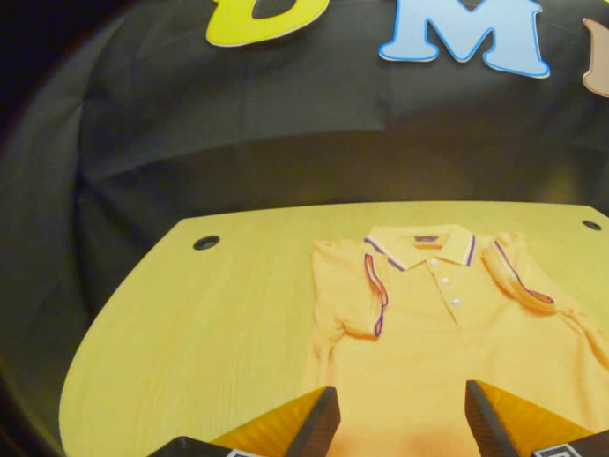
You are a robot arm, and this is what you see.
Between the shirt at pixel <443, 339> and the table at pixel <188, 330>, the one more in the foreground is the shirt.
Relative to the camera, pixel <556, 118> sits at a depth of 43.1 cm.
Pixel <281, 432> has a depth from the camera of 8.7 cm.
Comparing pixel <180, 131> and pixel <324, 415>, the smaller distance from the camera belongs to pixel <324, 415>.
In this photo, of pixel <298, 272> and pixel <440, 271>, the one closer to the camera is pixel <440, 271>.
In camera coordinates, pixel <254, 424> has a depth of 9.3 cm.
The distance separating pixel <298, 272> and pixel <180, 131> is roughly 51.8 cm.
